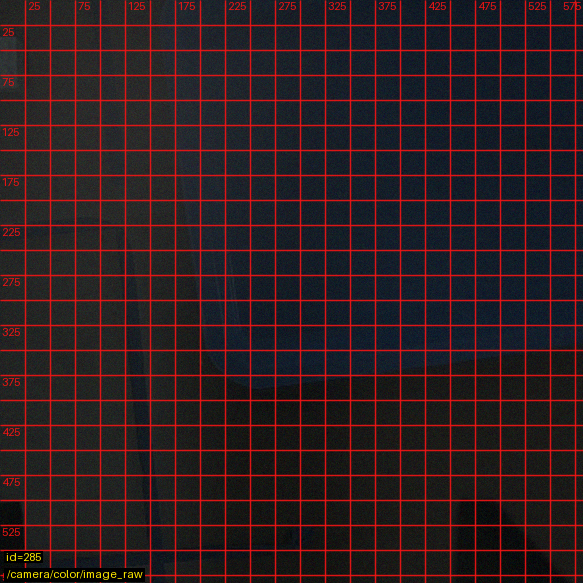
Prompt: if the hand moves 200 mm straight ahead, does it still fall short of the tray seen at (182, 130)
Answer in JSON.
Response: {"value": true}

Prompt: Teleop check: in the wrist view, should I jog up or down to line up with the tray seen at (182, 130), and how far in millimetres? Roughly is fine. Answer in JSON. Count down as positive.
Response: {"down_mm": -101}

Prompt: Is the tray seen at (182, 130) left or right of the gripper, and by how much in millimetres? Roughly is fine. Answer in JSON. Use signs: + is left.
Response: {"left_mm": 19}

